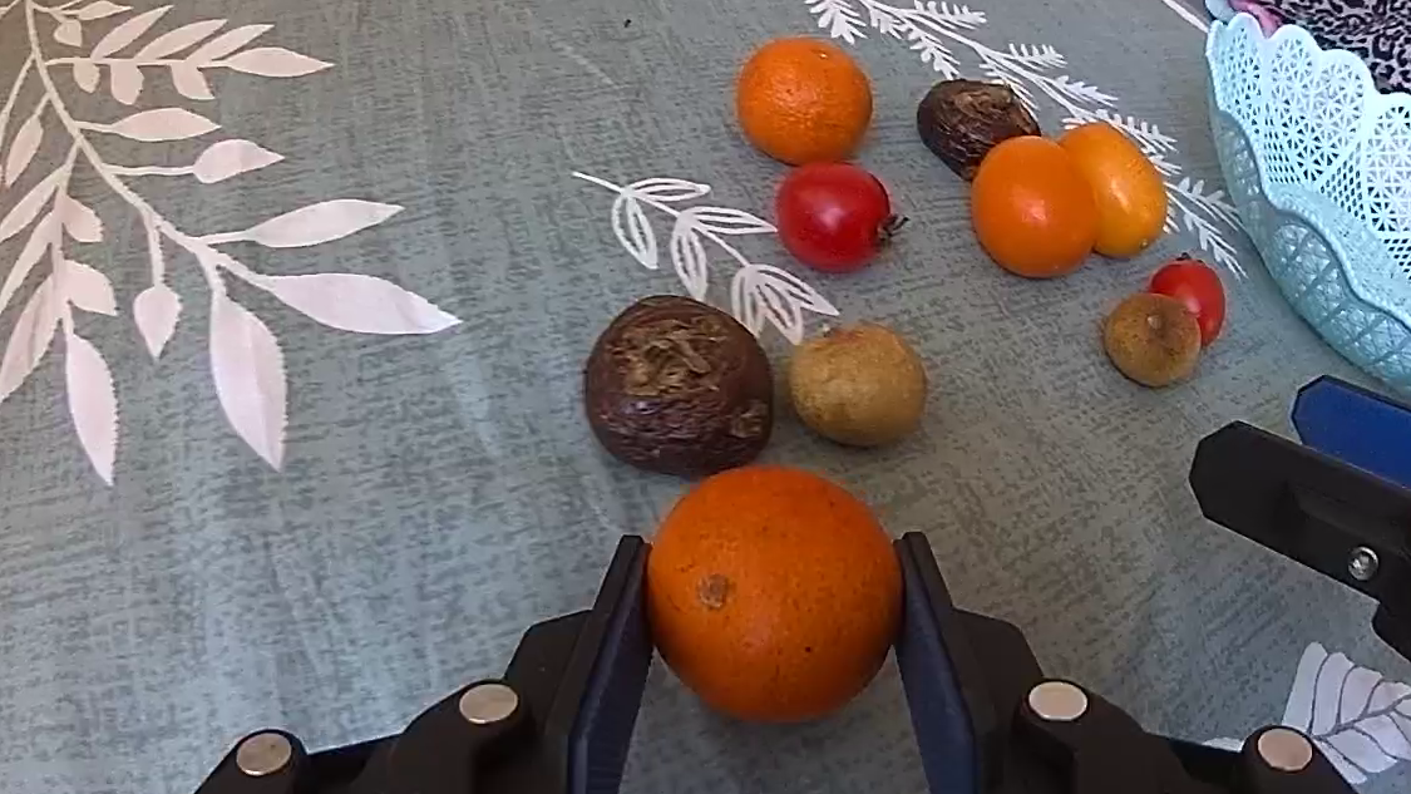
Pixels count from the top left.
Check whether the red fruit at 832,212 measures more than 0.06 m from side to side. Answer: no
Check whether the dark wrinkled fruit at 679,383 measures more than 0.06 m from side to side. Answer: no
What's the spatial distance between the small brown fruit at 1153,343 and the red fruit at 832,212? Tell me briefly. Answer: About 0.092 m apart.
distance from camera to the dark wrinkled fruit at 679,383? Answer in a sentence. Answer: The camera is 0.142 m from the dark wrinkled fruit at 679,383.
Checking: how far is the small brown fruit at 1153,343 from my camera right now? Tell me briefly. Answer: 0.188 m, roughly.
